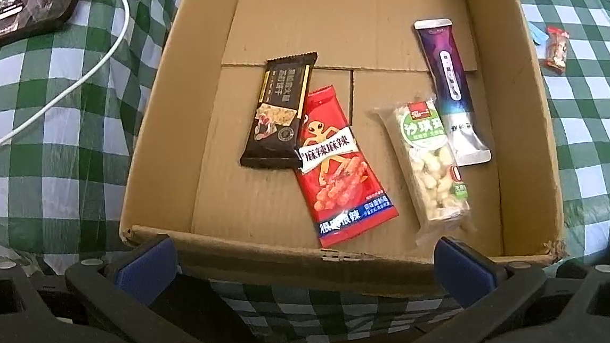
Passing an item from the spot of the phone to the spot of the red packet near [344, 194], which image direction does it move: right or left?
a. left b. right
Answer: b
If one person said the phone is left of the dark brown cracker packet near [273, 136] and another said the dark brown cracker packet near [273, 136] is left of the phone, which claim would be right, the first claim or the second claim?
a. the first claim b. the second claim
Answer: a
